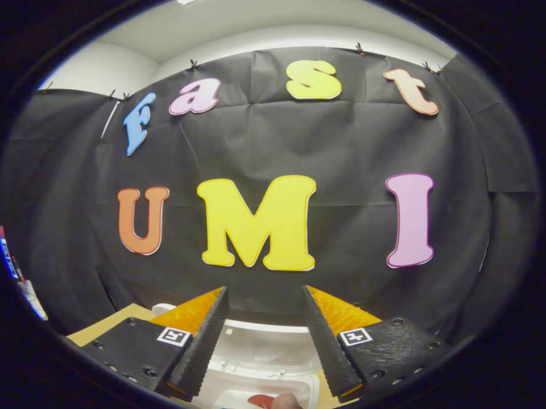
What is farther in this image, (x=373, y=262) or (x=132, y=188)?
(x=132, y=188)

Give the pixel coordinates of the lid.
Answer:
[265, 347]

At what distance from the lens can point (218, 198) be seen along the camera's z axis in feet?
1.709

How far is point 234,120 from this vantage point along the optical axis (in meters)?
0.535

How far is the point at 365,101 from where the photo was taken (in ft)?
1.476

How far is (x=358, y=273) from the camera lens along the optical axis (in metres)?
0.438

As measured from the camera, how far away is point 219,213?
0.520m

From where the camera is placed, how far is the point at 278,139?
0.504 metres

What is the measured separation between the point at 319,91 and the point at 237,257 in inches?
26.36

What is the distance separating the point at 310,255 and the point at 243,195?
0.267 metres

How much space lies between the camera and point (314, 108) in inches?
19.30

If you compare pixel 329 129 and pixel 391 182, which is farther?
pixel 329 129

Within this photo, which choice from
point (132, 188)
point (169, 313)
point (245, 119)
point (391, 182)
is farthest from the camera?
point (132, 188)

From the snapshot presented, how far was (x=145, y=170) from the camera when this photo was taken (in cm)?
58.9

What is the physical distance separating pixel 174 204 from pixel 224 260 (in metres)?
0.275

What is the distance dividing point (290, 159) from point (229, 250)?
34.7 cm

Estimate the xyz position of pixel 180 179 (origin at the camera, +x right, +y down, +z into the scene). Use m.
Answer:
(-0.314, -0.101, 0.557)

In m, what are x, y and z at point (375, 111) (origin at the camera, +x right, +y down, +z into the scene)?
(0.330, -0.343, 0.443)
